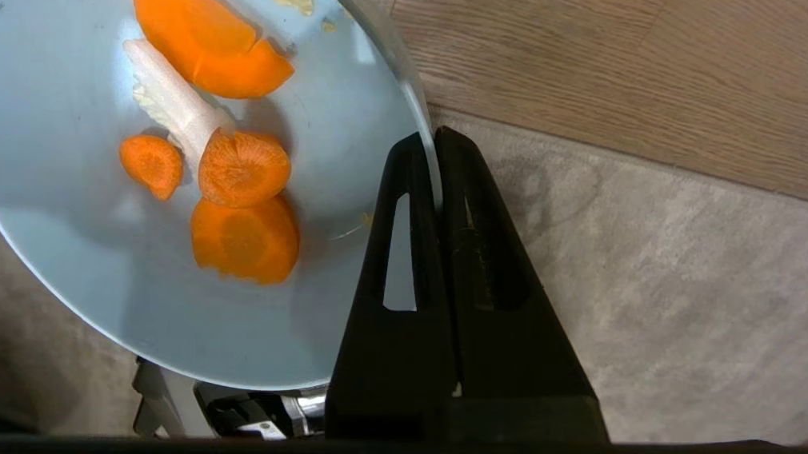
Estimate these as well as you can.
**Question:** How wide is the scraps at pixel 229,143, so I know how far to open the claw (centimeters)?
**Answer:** About 2 cm.

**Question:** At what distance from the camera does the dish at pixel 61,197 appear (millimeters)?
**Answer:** About 139 mm.

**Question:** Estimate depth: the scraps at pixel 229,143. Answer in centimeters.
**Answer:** About 14 cm.

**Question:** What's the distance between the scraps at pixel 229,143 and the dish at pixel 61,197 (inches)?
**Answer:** About 2 in.

